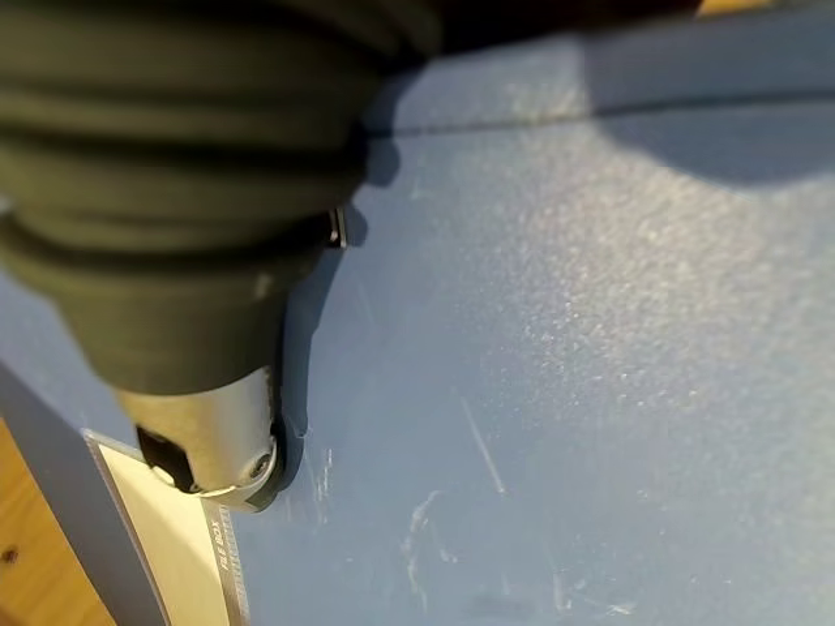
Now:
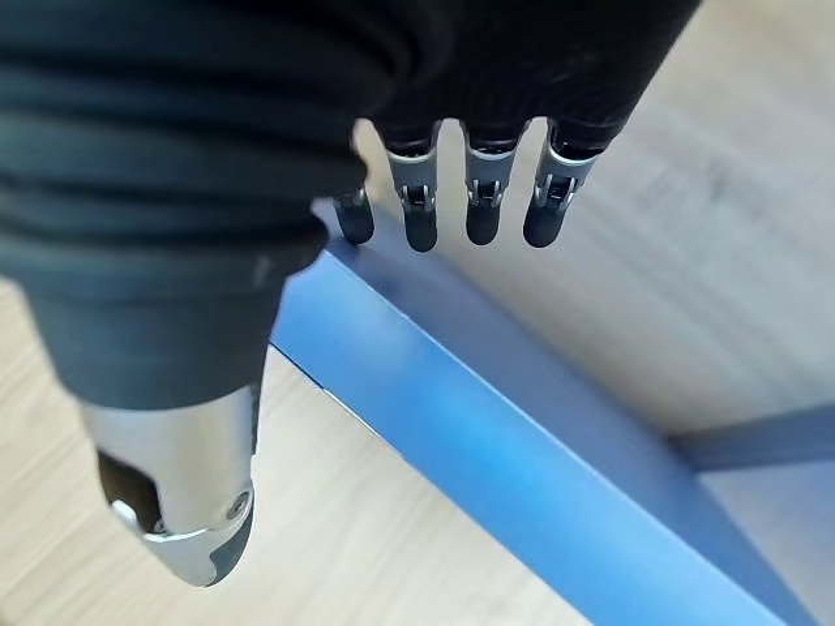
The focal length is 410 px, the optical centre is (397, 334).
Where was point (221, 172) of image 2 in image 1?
on the gripper
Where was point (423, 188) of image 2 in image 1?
moved
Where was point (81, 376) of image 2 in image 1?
on the gripper
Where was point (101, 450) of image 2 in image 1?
on the gripper
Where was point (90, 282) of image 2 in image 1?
on the gripper
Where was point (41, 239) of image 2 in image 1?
on the gripper
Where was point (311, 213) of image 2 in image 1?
on the gripper
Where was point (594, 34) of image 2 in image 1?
on the gripper
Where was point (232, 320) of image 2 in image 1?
on the gripper
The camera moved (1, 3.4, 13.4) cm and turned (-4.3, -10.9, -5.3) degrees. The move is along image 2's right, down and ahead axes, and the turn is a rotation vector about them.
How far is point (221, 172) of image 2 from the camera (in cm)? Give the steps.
Match in image 1: it moves with the camera, so can't triangulate
Depth ≈ 4.5 cm
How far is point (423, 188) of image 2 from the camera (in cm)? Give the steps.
Match in image 1: it moved, so can't triangulate
Depth ≈ 14.5 cm
